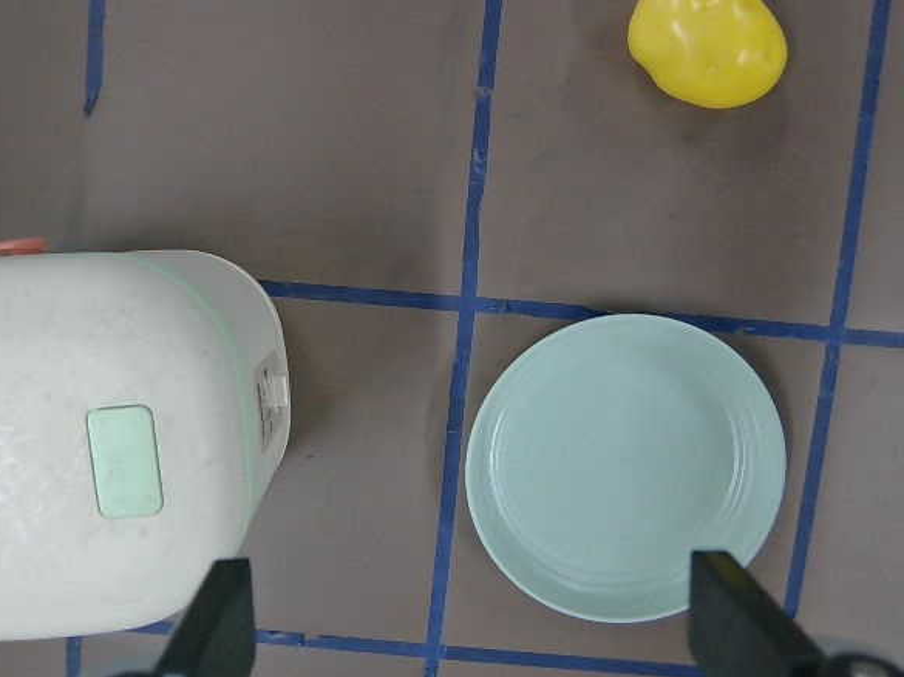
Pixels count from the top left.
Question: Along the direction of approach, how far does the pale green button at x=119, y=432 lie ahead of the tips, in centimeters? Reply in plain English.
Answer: In the pointing direction, the distance still to close between the jaws and the pale green button at x=119, y=432 is 12.3 cm.

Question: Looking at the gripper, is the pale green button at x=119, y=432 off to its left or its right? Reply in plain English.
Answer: Compared with the jaws, the pale green button at x=119, y=432 is off to the left.

